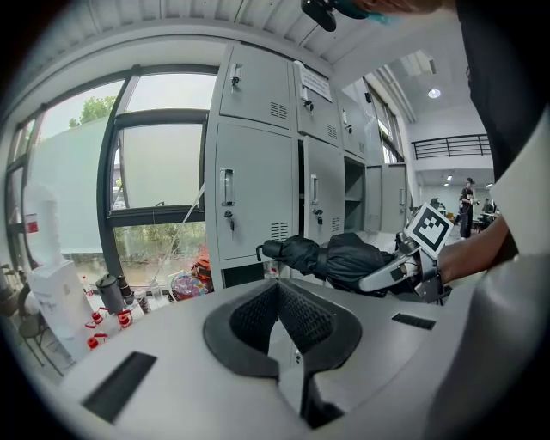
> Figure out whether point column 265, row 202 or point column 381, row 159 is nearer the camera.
That's point column 265, row 202.
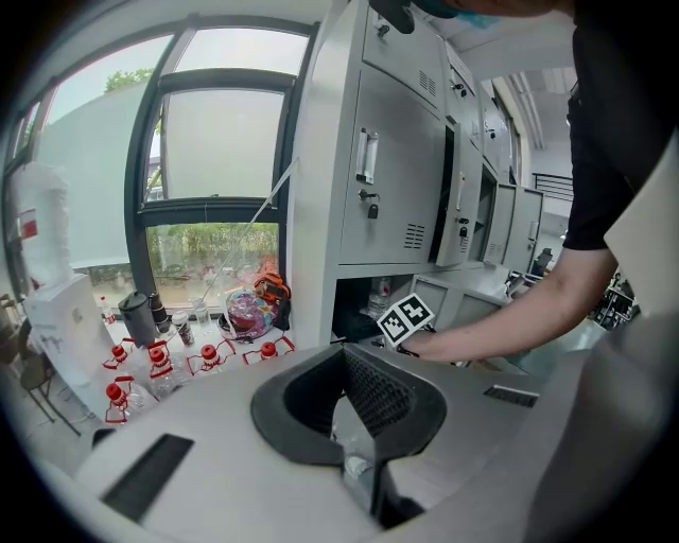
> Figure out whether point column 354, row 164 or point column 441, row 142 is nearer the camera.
That's point column 354, row 164.
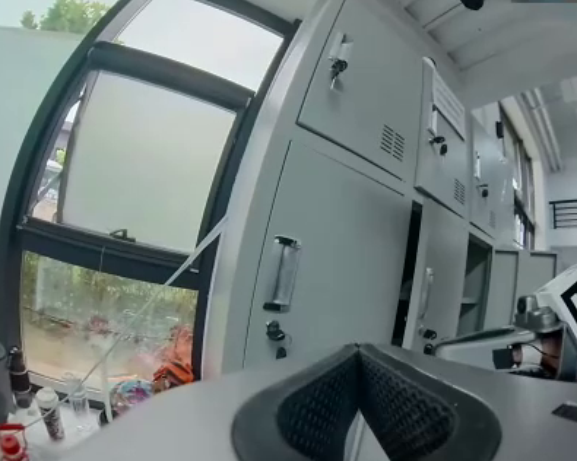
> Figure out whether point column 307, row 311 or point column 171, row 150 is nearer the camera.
That's point column 307, row 311.
